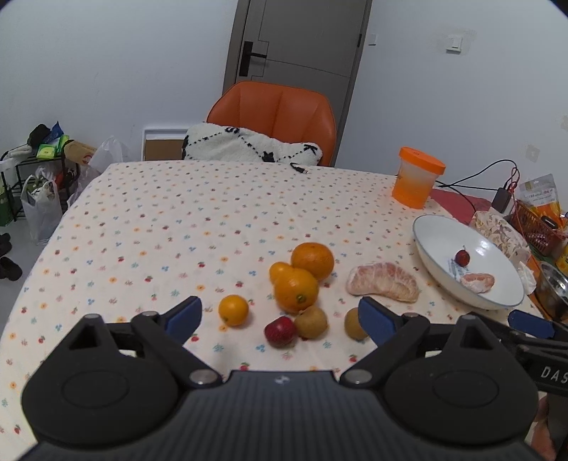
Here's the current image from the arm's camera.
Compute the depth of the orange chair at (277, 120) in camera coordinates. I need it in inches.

around 36.8in

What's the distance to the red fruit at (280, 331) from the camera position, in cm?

around 19.0cm

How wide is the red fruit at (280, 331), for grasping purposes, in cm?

around 2.4cm

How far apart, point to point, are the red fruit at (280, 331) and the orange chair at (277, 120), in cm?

around 90.4cm

